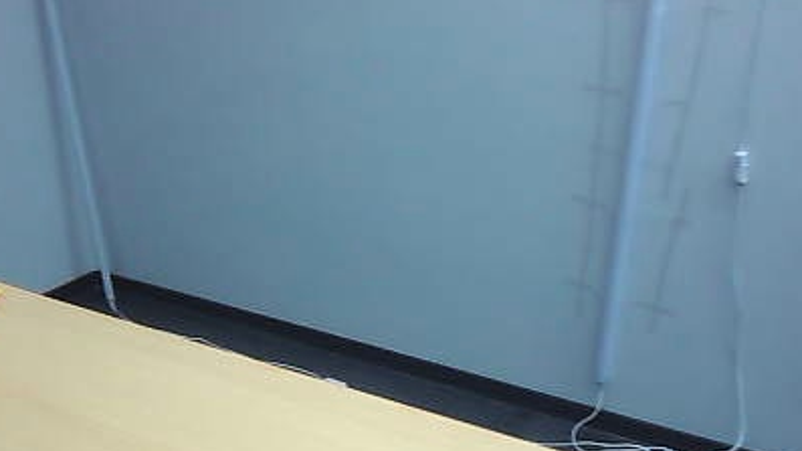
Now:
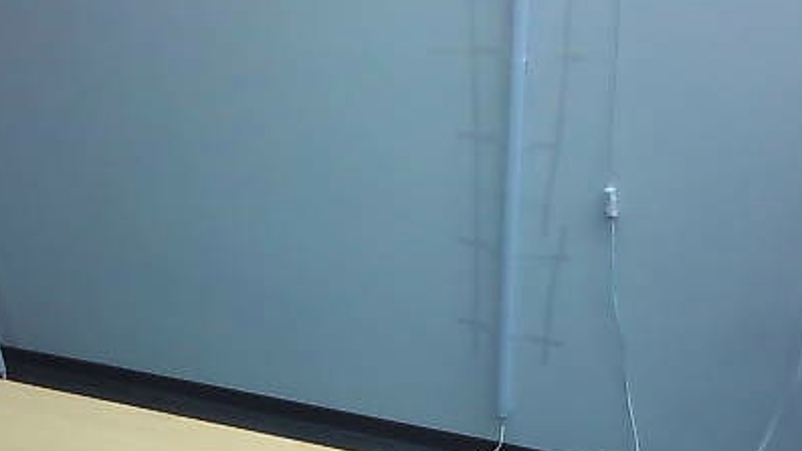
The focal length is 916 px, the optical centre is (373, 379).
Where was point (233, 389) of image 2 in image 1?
[331, 334]
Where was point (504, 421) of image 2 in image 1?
[602, 387]
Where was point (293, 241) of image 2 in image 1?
[402, 190]
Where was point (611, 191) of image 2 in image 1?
[741, 155]
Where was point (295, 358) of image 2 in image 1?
[395, 308]
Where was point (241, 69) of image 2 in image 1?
[362, 10]
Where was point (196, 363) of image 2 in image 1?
[297, 305]
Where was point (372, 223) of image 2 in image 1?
[484, 176]
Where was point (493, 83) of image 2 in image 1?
[624, 35]
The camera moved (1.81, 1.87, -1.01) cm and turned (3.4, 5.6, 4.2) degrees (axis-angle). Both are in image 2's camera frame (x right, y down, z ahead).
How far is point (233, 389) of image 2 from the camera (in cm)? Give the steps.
In image 1: (331, 334)
Lens distortion: small
With the camera's turn undone = (331, 334) rotated by (-3.4, -5.6, -4.2) degrees = (240, 395)
Parallax in x = 240 - 233 = 7 px, too small to triangulate
Depth by eye ≈ 269.9 cm
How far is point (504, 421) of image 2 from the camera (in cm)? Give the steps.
In image 1: (602, 387)
Lens distortion: small
With the camera's turn undone = (602, 387) rotated by (-3.4, -5.6, -4.2) degrees = (511, 427)
Parallax in x = 511 - 504 = 7 px, too small to triangulate
Depth by eye ≈ 236.1 cm
